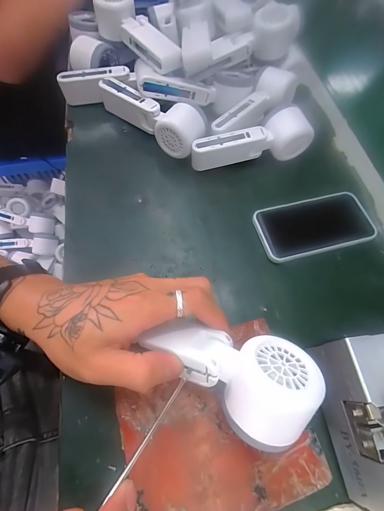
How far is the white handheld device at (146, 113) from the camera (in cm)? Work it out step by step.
Endpoints: (99, 81), (191, 148)
True span ≈ 16.2 cm
Apparent span = sqrt((191 - 99)^2 + (148 - 81)^2) = 114 px
Focal length ≈ 270 px
Distance = focal length * true span / apparent span = 270 * 16.2 / 114 = 38.4 cm
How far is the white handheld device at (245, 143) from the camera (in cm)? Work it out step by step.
Endpoints: (193, 168), (310, 125)
True span ≈ 17.3 cm
Apparent span = sqrt((310 - 193)^2 + (168 - 125)^2) = 125 px
Distance = focal length * true span / apparent span = 270 * 17.3 / 125 = 37.4 cm
